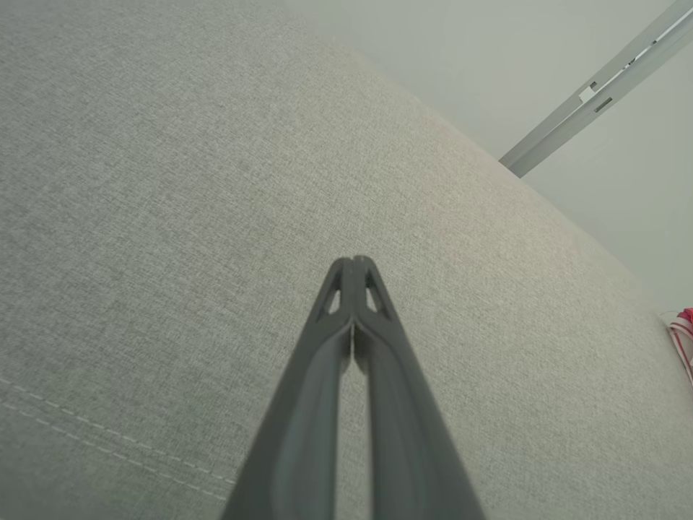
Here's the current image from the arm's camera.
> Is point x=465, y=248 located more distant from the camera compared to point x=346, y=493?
yes
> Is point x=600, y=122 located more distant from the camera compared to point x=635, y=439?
yes
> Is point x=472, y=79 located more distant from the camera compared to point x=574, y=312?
yes
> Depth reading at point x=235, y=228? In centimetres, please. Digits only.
19.2
